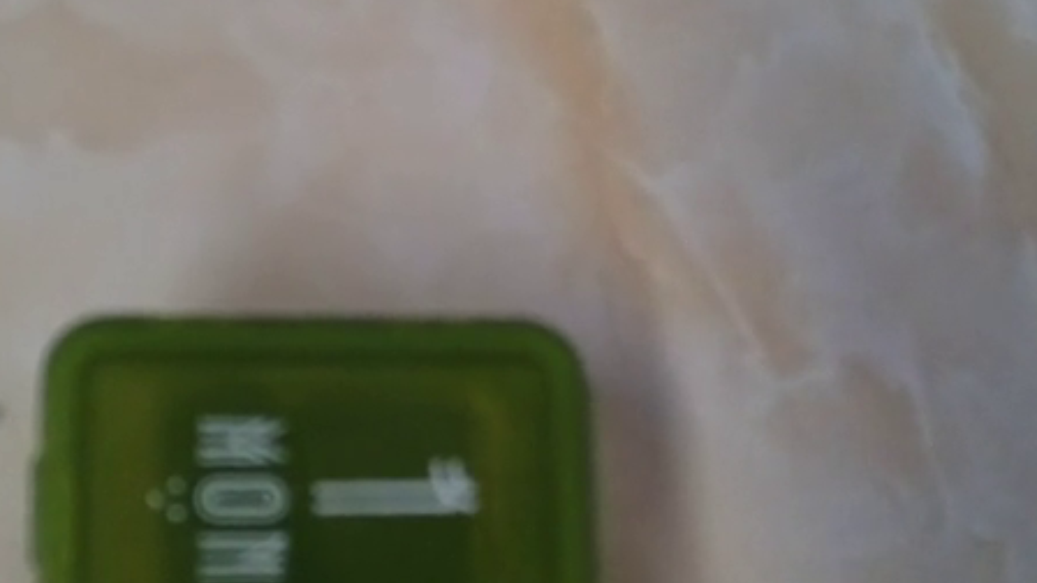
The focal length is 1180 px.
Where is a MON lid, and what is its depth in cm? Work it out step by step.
Pixel: (313, 512)
Endpoints: (38, 517), (589, 517)
Span in the image = 589 - 38 = 551 px
Real span ≈ 4.0 cm
Distance = focal length · real span / span in the image = 1180 · 4.0 / 551 = 8.6 cm
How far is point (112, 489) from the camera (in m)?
0.08
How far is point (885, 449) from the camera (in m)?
0.12
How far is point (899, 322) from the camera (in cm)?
11.9
